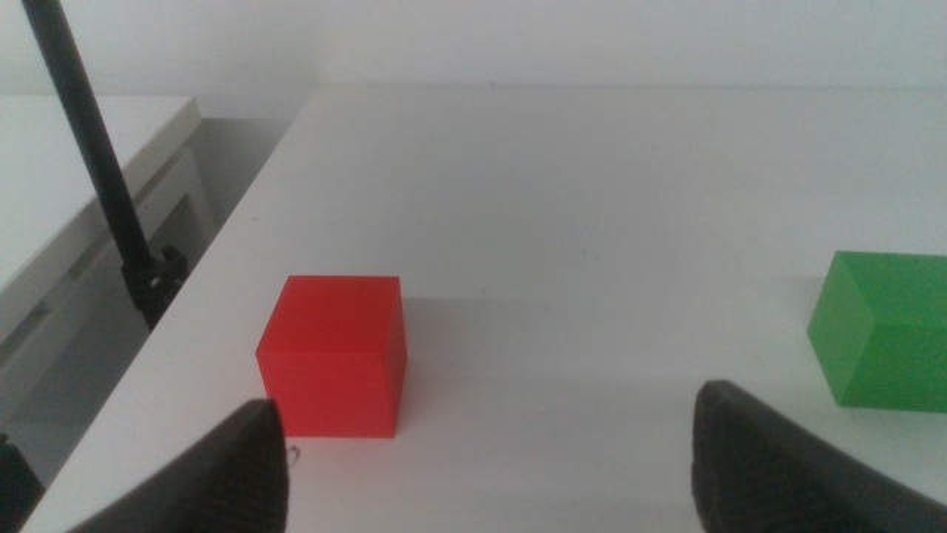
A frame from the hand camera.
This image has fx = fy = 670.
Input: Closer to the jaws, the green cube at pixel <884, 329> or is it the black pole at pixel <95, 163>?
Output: The green cube
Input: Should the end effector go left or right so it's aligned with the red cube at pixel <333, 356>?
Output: Left
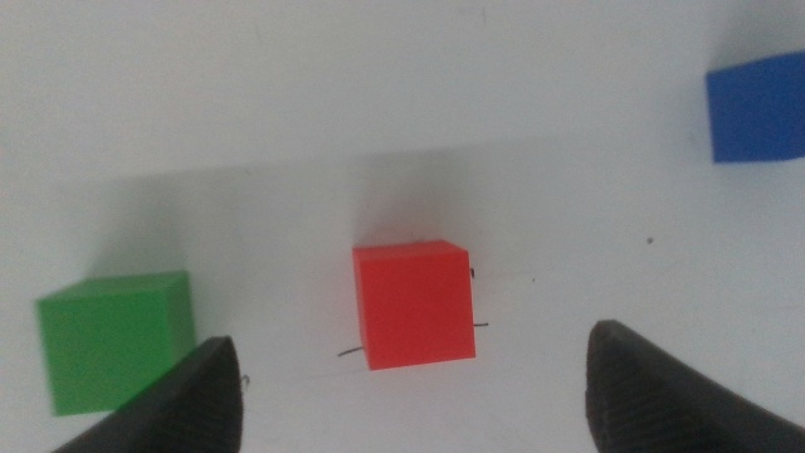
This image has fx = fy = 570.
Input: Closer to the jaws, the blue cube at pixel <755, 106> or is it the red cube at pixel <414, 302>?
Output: The red cube
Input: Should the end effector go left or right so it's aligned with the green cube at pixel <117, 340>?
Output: Left
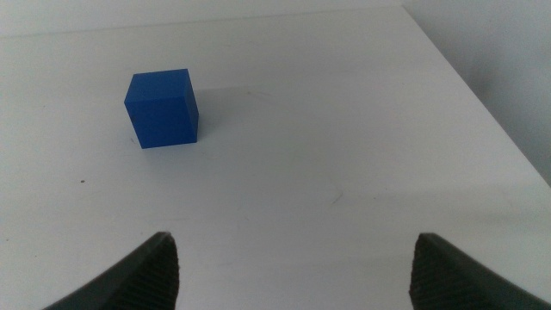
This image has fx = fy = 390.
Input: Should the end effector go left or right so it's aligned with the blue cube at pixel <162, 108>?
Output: Left
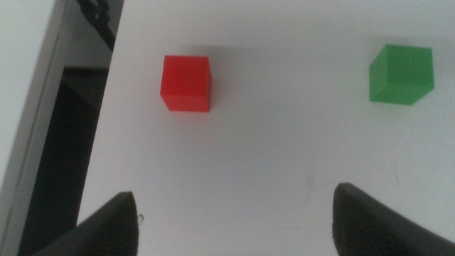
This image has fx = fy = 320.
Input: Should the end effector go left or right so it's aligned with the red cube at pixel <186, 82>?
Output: Left
